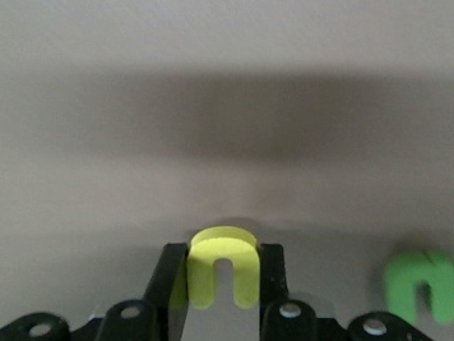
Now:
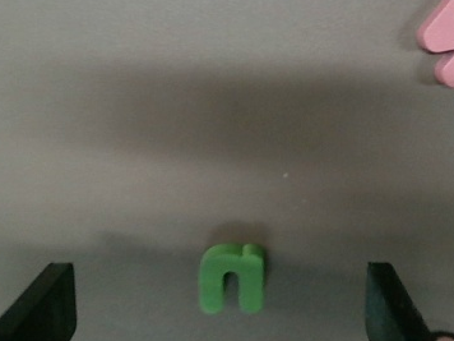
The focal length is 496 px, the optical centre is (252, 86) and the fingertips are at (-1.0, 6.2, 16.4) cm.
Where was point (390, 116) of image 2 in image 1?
out of view
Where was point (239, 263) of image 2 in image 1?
[429, 273]
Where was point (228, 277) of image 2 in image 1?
[417, 288]
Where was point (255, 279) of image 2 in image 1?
[448, 287]
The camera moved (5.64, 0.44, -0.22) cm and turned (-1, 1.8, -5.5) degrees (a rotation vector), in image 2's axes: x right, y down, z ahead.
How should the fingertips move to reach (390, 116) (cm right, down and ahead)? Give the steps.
Same point in image 1: out of view, so can't triangulate
Estimated depth ~ 17.7 cm
Right of the camera = (x - centre x) * depth / focal length = (390 - 252) * 17.7 / 496 = 4.9 cm
Down from the camera = (y - centre y) * depth / focal length = (116 - 86) * 17.7 / 496 = 1.1 cm
From the fingertips = (right, down, depth) - fingertips = (4.9, 1.1, 17.7) - (-1.0, 6.2, 16.4) = (5.9, -5.1, 1.3) cm
Between the fingers? no
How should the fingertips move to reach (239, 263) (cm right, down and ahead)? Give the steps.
Same point in image 1: (429, 273)
Lens distortion: small
With the camera's turn undone = (429, 273) rotated by (1, -1.8, 5.5) degrees = (393, 276)
Disparity in x = 393 - 239 = 154 px
Pixels from centre = 393 - 252 = 141 px
Depth = (focal length * move right - pixels from centre * move ahead) / disparity = (496 * 5.64 - 141 * (-0.22)) / 154 = (2797.44 - (-31.02)) / 154 = 2828.46 / 154 = 18.4 cm
Right of the camera = (x - centre x) * depth / focal length = (239 - 252) * 18.4 / 496 = -0.5 cm
Down from the camera = (y - centre y) * depth / focal length = (263 - 86) * 18.4 / 496 = 6.6 cm
From the fingertips = (right, down, depth) - fingertips = (-0.5, 6.6, 18.4) - (-1.0, 6.2, 16.4) = (0.5, 0.4, 2.0) cm
Between the fingers? no
